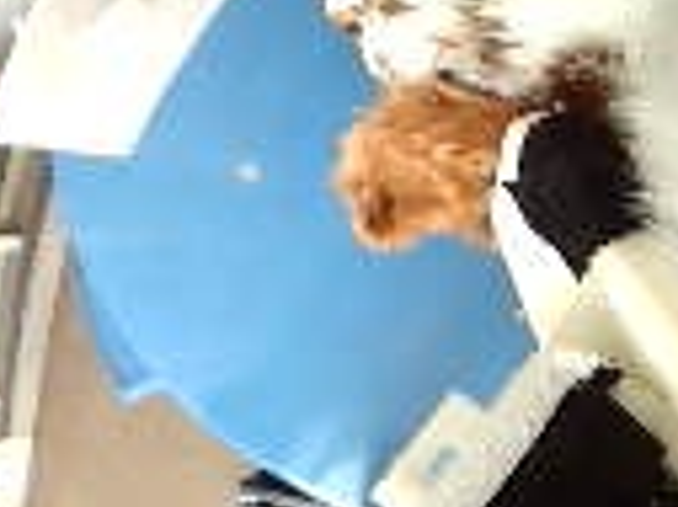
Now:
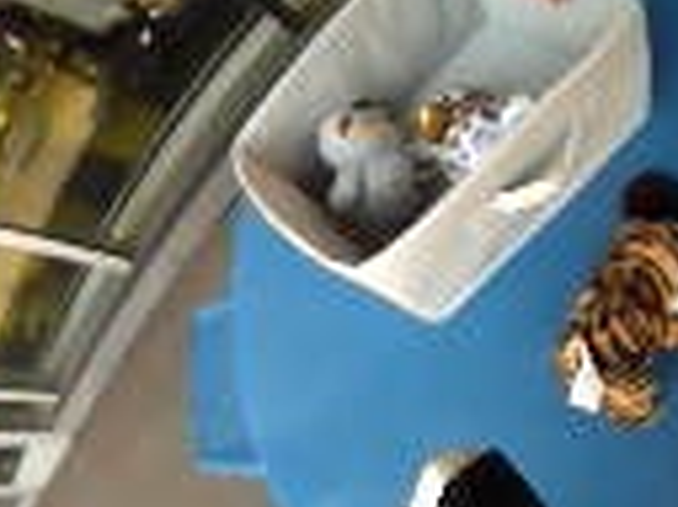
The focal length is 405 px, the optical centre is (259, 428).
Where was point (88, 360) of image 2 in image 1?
[15, 353]
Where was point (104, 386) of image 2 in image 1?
[40, 375]
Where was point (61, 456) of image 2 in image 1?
[28, 460]
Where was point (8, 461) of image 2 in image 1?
out of view
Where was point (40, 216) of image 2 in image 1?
out of view
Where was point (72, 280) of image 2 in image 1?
out of view
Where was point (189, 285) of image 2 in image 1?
hidden
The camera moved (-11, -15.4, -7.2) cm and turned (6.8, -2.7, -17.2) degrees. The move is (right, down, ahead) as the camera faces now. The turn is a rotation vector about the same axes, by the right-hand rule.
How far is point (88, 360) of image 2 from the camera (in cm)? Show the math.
In image 1: (15, 353)
Lens distortion: too large to triangulate
Depth ≈ 218.9 cm
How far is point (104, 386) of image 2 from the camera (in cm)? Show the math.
In image 1: (40, 375)
Lens distortion: too large to triangulate
Depth ≈ 243.8 cm
